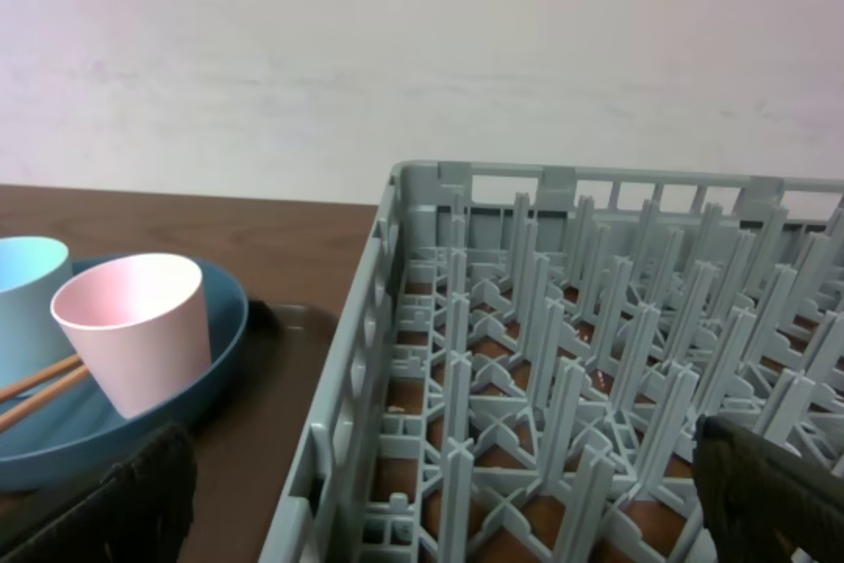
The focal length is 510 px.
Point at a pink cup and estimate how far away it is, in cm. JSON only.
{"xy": [158, 341], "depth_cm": 26.6}
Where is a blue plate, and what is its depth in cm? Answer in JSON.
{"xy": [82, 421], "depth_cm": 30.7}
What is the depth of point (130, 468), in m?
0.078
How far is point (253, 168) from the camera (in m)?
0.601
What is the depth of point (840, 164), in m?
0.542
